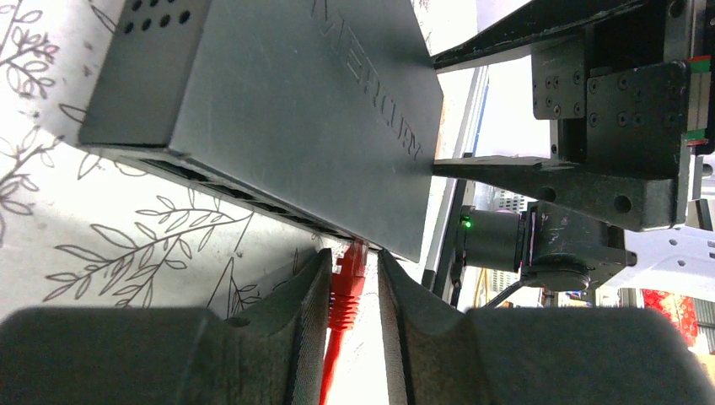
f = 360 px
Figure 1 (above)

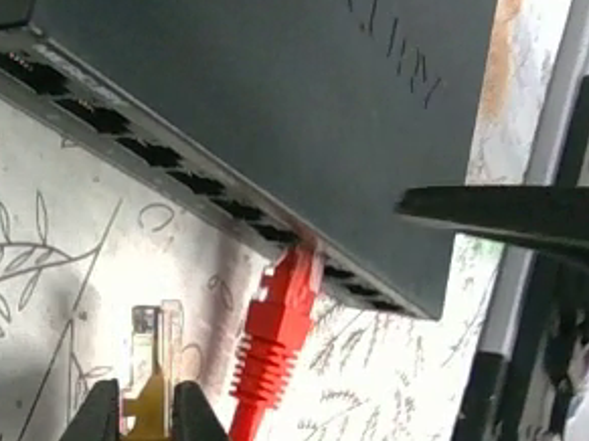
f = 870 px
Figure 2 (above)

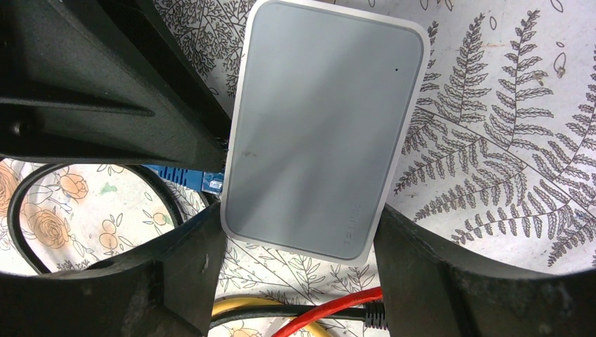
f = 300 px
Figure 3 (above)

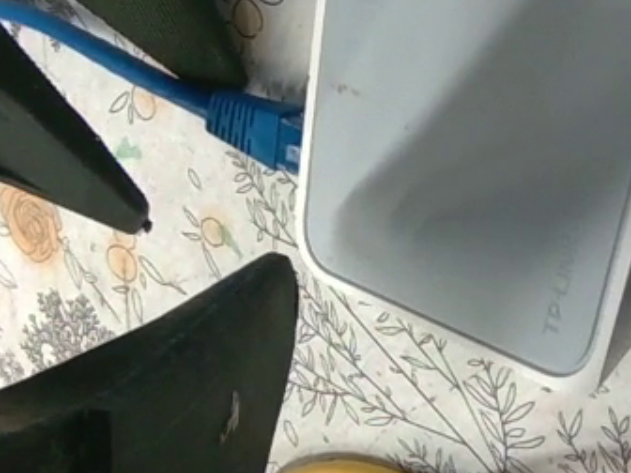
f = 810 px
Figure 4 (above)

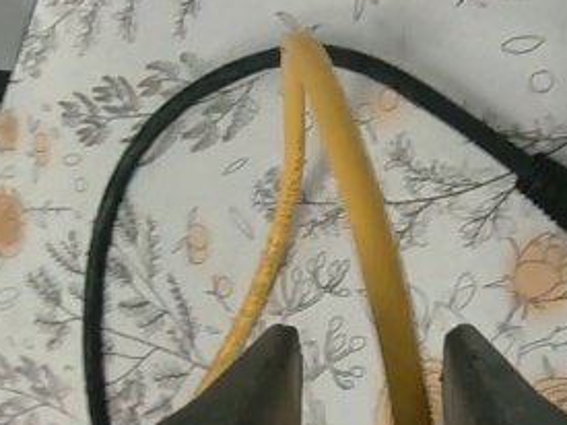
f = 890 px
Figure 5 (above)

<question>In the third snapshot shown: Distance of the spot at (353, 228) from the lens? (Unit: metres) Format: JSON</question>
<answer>{"result_m": 0.132}</answer>
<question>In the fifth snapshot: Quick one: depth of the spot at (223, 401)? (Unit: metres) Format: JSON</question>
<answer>{"result_m": 0.107}</answer>
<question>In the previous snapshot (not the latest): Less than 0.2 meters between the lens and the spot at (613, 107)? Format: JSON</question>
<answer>{"result": true}</answer>
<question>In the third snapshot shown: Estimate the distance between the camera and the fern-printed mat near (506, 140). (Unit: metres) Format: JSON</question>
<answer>{"result_m": 0.134}</answer>
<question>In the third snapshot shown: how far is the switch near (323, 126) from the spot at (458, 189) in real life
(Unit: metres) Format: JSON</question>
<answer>{"result_m": 0.074}</answer>
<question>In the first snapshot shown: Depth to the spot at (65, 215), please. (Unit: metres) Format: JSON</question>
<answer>{"result_m": 0.065}</answer>
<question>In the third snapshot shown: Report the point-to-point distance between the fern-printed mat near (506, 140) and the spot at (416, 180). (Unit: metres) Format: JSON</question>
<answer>{"result_m": 0.042}</answer>
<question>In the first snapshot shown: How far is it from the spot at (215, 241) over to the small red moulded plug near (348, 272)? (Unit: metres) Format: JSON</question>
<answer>{"result_m": 0.056}</answer>
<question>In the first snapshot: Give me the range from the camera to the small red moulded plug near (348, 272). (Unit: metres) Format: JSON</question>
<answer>{"result_m": 0.139}</answer>
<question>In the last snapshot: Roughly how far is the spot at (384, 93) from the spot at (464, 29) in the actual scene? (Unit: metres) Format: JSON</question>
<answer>{"result_m": 0.031}</answer>
